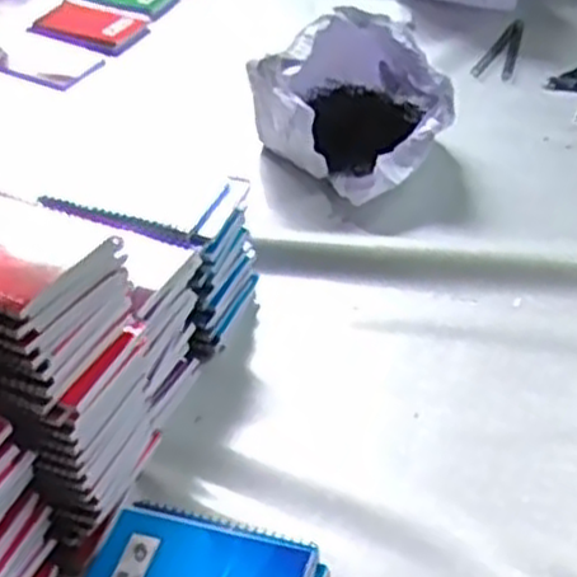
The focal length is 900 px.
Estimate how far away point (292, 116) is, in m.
0.865
